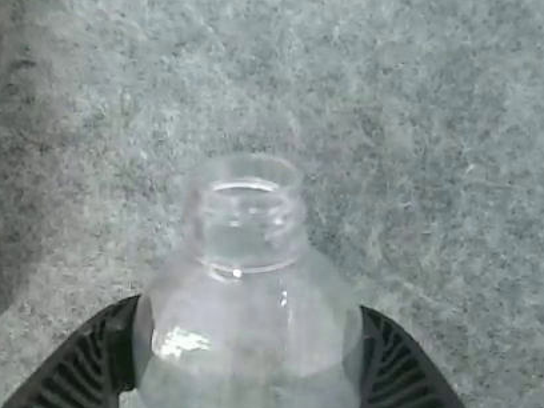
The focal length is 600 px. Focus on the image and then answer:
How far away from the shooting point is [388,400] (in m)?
0.100

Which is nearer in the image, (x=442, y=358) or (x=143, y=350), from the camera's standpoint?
(x=143, y=350)

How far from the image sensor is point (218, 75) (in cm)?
19.3

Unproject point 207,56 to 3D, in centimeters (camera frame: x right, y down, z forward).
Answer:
(-2.1, -4.7, 19.4)

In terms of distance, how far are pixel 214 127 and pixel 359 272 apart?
2.53 inches

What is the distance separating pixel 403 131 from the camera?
0.624 ft

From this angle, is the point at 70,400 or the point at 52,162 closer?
the point at 70,400

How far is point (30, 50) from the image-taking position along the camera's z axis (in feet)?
0.638

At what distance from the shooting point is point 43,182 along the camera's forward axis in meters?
0.189

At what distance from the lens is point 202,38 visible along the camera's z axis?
7.65 inches

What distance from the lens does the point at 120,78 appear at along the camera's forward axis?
0.193 metres

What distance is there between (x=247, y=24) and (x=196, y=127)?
0.037m

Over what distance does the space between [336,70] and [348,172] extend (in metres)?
0.033

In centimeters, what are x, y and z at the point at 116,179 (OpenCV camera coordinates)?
(-4.9, -0.8, 18.9)

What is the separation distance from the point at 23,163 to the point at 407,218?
4.80 inches

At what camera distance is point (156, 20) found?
0.195 m

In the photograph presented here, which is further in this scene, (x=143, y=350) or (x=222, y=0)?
(x=222, y=0)

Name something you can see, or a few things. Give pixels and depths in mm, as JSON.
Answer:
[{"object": "grey carpet", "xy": [511, 78], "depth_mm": 192}]
